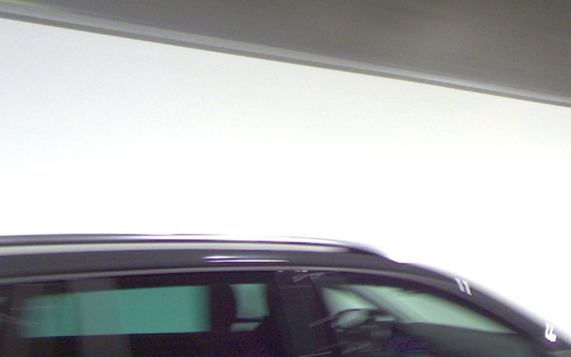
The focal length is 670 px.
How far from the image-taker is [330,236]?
683cm

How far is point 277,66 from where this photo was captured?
652cm

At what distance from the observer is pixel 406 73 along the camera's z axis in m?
6.96

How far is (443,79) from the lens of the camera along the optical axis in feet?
23.3

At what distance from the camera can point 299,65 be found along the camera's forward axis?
659 cm

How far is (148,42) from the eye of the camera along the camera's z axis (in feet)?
20.1

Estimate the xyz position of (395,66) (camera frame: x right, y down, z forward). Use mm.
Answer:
(1145, -1106, 6958)

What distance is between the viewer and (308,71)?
21.7 ft

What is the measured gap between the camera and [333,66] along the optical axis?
673 centimetres

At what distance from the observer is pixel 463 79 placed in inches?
285

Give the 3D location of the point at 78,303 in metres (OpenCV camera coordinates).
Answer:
(-0.56, 0.34, 2.00)
